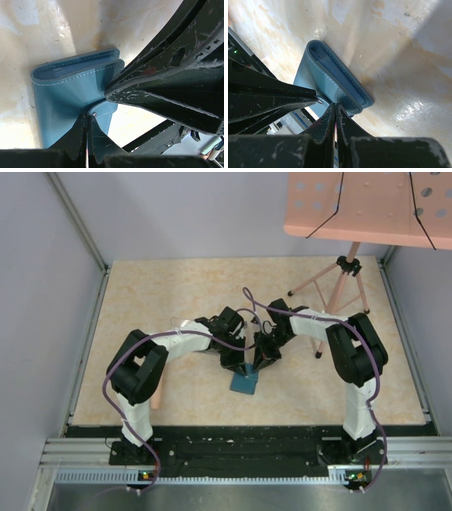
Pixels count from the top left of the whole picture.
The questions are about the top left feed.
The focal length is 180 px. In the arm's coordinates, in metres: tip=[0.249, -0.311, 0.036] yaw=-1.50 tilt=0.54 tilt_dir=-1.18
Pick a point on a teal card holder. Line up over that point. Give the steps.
Teal card holder: pixel (69, 89)
Going straight down, the gripper lands at: (74, 103)
Error right in the image ≈ -0.012 m
Error up in the image ≈ 0.035 m
Image right, in the arm's axes = (cos(yaw), sin(yaw)) = (cos(-1.50), sin(-1.50)) = (0.071, -0.997)
Image up, in the arm's axes = (-sin(yaw), cos(yaw)) = (0.997, 0.071)
Move = error right × image right + error up × image up = -0.012 × (0.071, -0.997) + 0.035 × (0.997, 0.071) = (0.034, 0.014) m
New position = tip + move = (0.249, -0.311) + (0.034, 0.014) = (0.283, -0.297) m
Length of the move = √(0.034² + 0.014²) = 0.037 m
Already lined up (within 0.02 m)? 0.037 ≥ 0.02, so no
